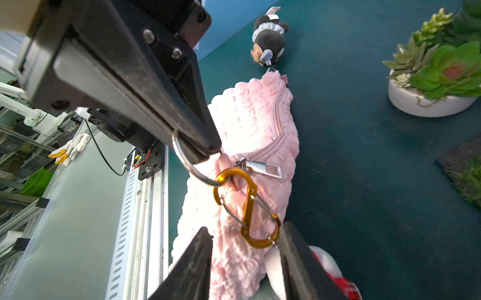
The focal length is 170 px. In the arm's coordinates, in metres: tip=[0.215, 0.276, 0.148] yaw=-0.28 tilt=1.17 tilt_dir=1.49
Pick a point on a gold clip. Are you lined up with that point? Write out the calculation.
Gold clip: pixel (249, 201)
Spot straight below the gripper: (291, 262)
Error right in the picture: about 0.003 m
Error up in the picture: about 0.023 m
Picture right, in the arm's axes = (cos(yaw), sin(yaw)) = (cos(-0.28), sin(-0.28)) = (0.961, -0.276)
Picture up, in the arm's axes = (-sin(yaw), cos(yaw)) = (0.276, 0.961)
Move = error right * picture right + error up * picture up = 0.003 * (0.961, -0.276) + 0.023 * (0.276, 0.961) = (0.009, 0.021) m
Goal = tip + move = (0.215, 0.276) + (0.009, 0.021) = (0.224, 0.297) m
Length of the move = sqrt(0.009^2 + 0.021^2) = 0.023 m
Lined up (within 0.02 m)? 0.023 >= 0.02, so no
